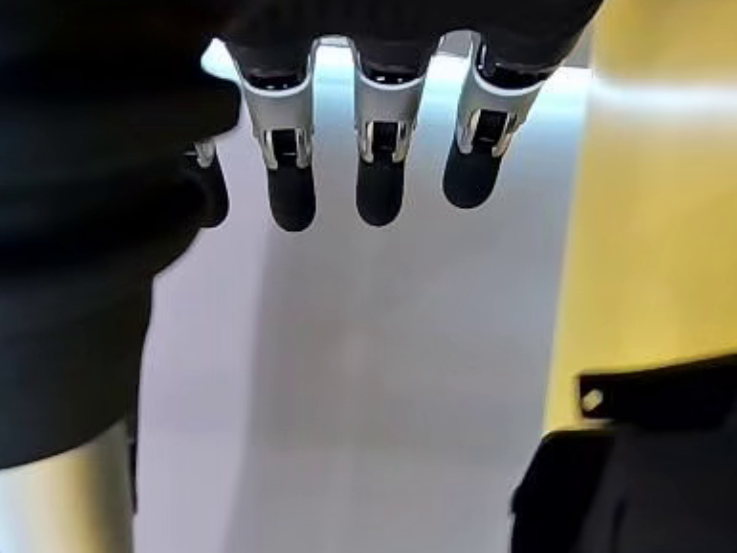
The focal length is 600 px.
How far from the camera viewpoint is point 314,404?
2.029 ft

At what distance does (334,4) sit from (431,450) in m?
0.574

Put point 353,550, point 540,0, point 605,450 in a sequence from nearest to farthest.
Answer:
point 540,0 → point 605,450 → point 353,550

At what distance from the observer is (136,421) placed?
72 millimetres

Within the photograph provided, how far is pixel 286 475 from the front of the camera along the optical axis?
61.1cm

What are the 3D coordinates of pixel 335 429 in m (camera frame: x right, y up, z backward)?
(-0.034, -0.160, -0.616)

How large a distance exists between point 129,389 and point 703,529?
180 millimetres

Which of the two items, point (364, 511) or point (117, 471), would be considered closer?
point (117, 471)

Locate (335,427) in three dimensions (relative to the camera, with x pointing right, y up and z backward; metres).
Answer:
(-0.034, -0.158, -0.616)

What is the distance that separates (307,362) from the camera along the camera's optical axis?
62.2 cm

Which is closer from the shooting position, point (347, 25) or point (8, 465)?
point (8, 465)

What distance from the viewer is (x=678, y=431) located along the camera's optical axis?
192 millimetres

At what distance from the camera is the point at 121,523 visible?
73mm

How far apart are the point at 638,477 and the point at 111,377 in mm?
194

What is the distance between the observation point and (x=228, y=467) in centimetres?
61.1

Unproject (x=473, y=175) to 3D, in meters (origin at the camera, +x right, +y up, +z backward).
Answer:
(0.029, 0.027, -0.169)

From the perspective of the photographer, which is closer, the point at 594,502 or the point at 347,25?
the point at 347,25

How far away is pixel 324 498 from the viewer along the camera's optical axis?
60.9cm

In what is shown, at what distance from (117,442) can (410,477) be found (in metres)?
0.578

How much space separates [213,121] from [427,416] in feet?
1.905

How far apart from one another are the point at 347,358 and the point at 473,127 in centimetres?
48.5

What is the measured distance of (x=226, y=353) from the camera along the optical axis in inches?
24.48

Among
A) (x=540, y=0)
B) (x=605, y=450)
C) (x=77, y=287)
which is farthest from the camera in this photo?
(x=605, y=450)
